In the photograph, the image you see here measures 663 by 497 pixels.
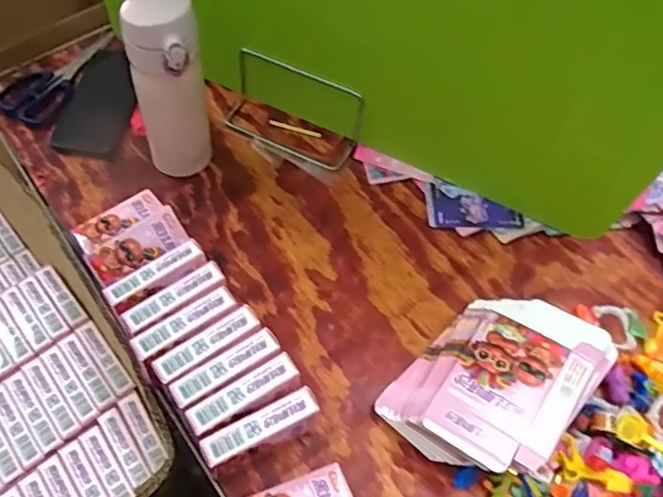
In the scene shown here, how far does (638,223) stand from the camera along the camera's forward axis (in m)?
0.626

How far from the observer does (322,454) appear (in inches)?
18.82

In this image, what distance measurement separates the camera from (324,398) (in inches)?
19.74

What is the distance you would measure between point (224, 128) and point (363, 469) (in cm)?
39.8

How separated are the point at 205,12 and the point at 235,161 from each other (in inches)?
9.50

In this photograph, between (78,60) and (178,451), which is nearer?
(178,451)

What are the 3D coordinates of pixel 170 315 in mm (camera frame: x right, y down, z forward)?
(-134, 56, 458)

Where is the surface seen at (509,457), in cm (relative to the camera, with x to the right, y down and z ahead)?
(12.5, 15.1, 43.4)

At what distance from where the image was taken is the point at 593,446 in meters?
0.484

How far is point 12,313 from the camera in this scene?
0.565m

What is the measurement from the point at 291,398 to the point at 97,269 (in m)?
0.215

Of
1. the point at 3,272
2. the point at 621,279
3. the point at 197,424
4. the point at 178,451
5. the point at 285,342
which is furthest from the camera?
the point at 3,272

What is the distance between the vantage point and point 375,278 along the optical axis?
1.856 feet

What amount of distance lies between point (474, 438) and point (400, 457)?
70mm

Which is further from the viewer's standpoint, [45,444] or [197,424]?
[45,444]

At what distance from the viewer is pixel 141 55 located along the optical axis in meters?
0.483

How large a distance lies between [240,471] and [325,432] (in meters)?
0.079

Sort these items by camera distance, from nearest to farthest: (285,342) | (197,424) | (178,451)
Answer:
(197,424) → (178,451) → (285,342)

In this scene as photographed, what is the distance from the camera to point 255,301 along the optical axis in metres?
0.540

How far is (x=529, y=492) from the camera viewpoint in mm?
467

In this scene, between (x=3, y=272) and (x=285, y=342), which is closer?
(x=285, y=342)

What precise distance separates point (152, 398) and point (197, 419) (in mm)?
83

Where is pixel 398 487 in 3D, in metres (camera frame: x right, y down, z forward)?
(0.051, 0.192, 0.469)
